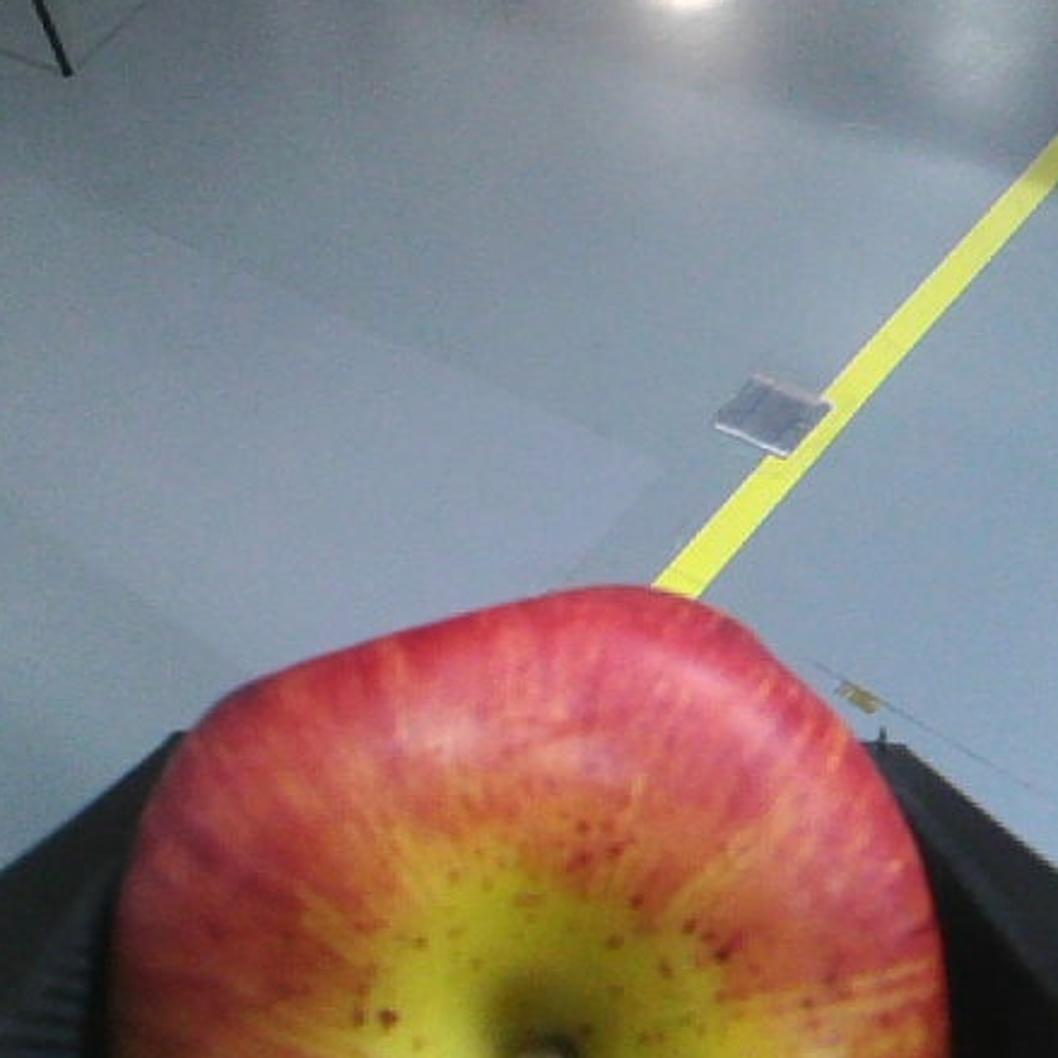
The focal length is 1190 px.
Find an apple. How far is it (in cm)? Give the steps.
Pixel: (543, 866)
Endpoints: (128, 865), (919, 865)
Span in pixels = 919 − 128 = 791 px
True span ≈ 6.0 cm
Depth = focal length × true span ÷ span in pixels = 1190 × 6.0 ÷ 791 = 9.0 cm
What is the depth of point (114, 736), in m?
1.369
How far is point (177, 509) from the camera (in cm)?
160.6
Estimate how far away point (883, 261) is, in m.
1.794
